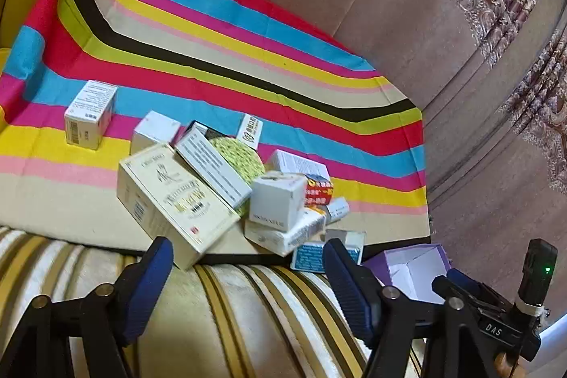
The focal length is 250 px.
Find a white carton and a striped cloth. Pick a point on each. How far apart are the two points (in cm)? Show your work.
White carton: pixel (279, 194), depth ≈ 20.2 cm
Striped cloth: pixel (189, 46), depth ≈ 45.2 cm
Difference in the image plane ≈ 31.0 cm
Depth difference = 45.2 − 20.2 = 25.0 cm
Total distance = √(difference in the image plane² + depth difference²) = √(31.0² + 25.0²) = 39.8 cm
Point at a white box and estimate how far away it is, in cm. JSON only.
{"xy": [88, 116], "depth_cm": 19.6}
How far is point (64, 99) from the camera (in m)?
0.240
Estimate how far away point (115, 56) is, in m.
0.331
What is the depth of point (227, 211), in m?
0.195
